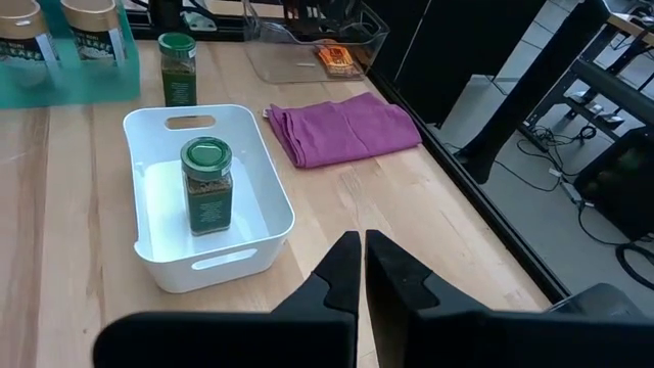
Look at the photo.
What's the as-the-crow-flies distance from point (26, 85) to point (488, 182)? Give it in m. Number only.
2.05

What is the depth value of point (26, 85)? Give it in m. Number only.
0.41

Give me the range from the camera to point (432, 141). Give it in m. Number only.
0.57

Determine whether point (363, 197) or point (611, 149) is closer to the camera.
point (363, 197)

